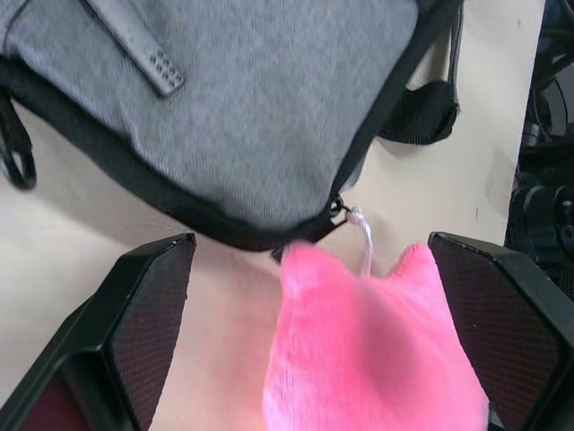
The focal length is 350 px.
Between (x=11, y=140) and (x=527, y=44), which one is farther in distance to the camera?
(x=527, y=44)

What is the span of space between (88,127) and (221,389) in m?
0.096

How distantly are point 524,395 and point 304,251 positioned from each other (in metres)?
0.068

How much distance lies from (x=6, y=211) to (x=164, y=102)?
0.063 metres

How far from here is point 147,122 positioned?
3.64 inches

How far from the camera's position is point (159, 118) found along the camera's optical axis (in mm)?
94

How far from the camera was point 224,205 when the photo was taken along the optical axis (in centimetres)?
10.1

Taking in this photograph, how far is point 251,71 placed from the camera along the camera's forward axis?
0.104m

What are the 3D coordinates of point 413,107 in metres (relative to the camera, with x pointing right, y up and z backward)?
(0.069, 0.058, -0.191)

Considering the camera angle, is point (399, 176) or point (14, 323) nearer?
point (14, 323)

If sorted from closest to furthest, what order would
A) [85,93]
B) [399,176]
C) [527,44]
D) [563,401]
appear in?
[563,401], [85,93], [399,176], [527,44]

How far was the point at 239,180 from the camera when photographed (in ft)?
0.332

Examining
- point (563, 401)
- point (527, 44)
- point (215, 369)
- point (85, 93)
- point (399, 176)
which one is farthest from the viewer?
point (527, 44)

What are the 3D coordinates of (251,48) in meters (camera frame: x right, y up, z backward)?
(-0.011, 0.049, -0.104)

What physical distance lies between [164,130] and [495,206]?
213 millimetres

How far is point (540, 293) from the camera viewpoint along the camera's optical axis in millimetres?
64

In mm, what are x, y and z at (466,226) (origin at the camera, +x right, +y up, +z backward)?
(107, -8, -208)

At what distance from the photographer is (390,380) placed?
10.9 centimetres

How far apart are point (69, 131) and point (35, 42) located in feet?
0.069

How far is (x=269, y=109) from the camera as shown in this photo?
0.348ft

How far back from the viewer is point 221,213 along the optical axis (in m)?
0.102

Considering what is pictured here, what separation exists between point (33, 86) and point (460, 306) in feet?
0.388
